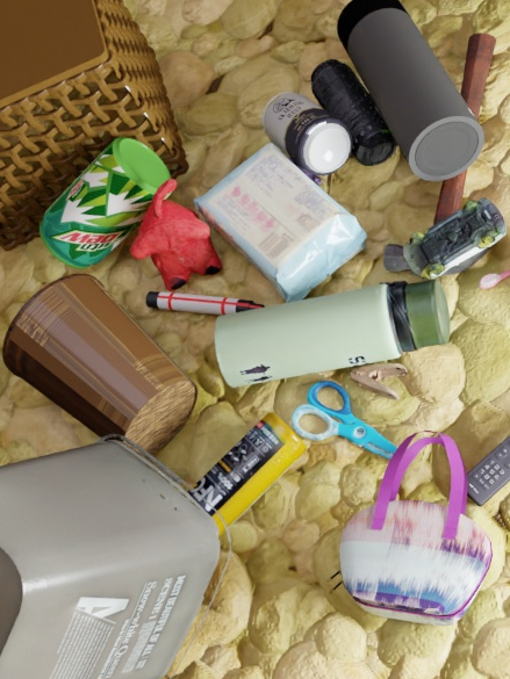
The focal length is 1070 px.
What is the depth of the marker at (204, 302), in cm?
115.5
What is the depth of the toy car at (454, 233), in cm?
106.9
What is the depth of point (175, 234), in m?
1.111
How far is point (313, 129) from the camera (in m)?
1.147
